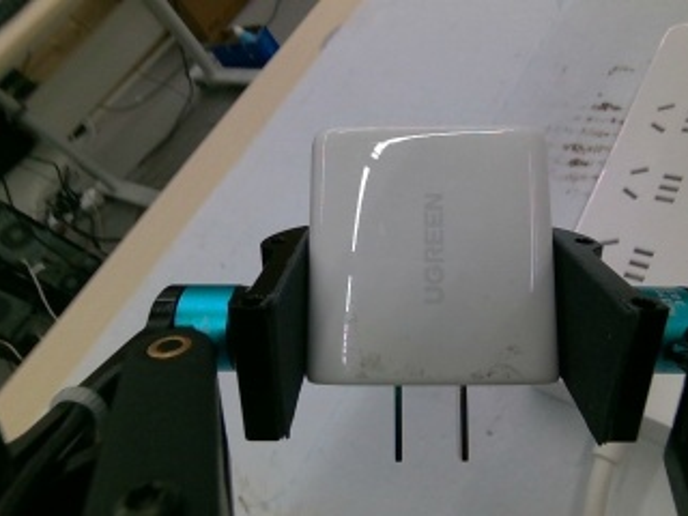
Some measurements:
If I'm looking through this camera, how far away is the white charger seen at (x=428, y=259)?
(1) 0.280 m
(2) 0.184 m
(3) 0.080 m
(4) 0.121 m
(3)

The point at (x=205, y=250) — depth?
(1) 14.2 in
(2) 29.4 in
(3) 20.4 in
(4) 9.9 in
(1)

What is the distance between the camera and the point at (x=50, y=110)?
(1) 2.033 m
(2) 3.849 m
(1)

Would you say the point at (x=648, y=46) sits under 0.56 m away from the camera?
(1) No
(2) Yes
(2)

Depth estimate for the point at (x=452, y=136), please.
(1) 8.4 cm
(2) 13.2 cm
(1)

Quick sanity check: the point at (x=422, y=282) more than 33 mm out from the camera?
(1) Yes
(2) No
(1)

